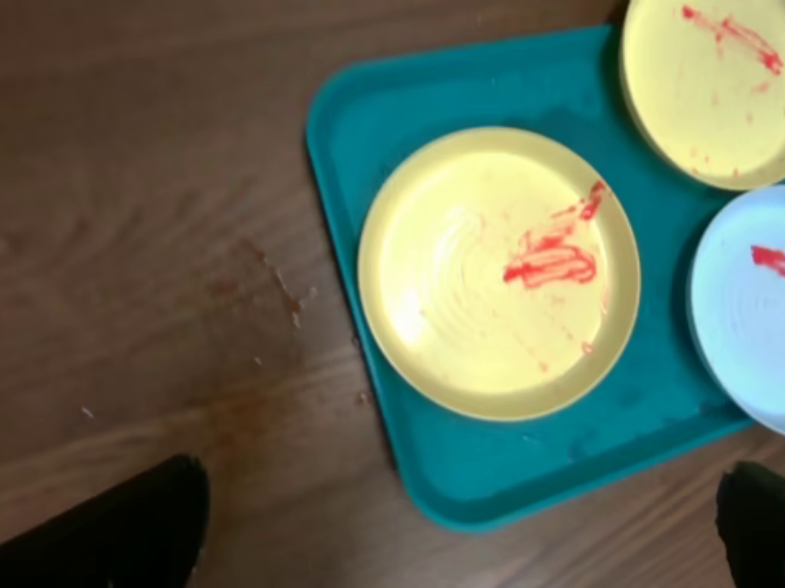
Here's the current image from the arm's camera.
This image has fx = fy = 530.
- So if I just push forward from here, do I pass within 40 mm of the plate at [501, 267]?
- no
- Along the approach axis only, how far from the fingertips to the plate at [501, 267]? [millimetres] Reply in plain English.
- Close to 256 mm.
